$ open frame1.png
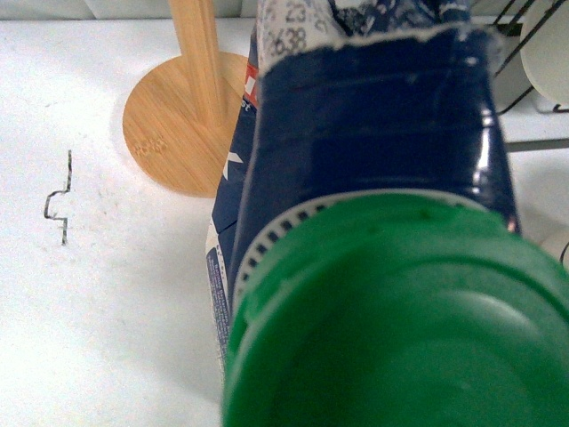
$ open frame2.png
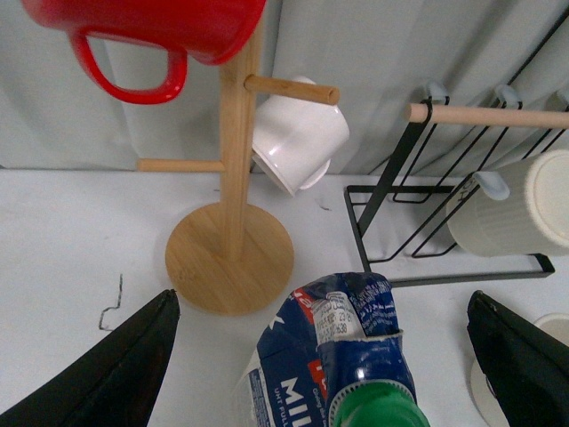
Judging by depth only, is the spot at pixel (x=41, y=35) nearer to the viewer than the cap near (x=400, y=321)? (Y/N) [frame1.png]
N
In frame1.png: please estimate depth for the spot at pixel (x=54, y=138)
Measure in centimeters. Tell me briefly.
Somewhere near 25.9 cm.
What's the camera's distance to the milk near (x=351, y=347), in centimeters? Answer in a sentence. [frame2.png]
Its depth is about 11.8 cm.
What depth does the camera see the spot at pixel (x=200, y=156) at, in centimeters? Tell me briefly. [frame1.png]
Maybe 24.7 cm.
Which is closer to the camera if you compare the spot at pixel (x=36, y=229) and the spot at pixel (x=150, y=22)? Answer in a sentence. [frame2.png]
The nearer one is the spot at pixel (x=150, y=22).
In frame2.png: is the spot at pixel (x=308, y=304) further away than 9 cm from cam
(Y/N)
Y
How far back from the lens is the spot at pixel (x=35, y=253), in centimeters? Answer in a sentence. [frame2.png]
The spot at pixel (x=35, y=253) sits about 33.4 cm away.
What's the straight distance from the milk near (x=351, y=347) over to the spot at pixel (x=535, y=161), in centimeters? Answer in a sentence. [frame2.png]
My estimate is 22.9 cm.
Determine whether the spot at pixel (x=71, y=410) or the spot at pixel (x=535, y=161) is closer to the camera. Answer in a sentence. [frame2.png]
The spot at pixel (x=71, y=410) sits closer.
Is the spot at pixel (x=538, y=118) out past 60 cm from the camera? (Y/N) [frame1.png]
N
